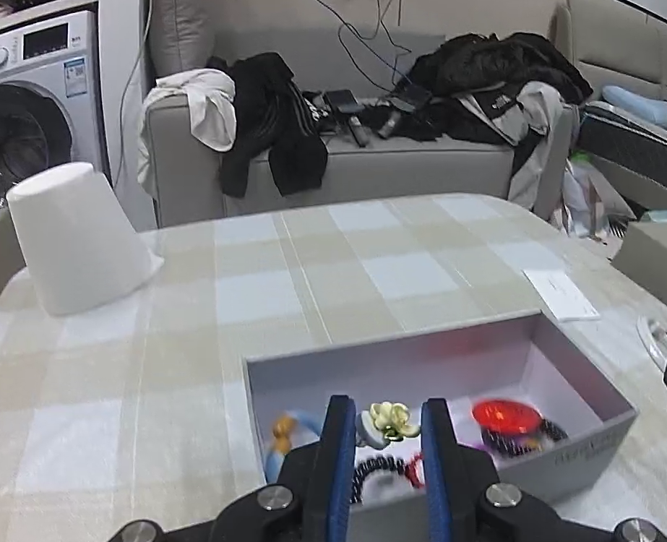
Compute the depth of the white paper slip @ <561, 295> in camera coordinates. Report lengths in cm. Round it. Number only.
39
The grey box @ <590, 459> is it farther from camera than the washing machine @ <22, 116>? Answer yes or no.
No.
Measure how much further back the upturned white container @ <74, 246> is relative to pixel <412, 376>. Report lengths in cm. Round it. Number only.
9
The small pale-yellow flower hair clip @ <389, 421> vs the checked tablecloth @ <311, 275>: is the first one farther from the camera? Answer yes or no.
No.
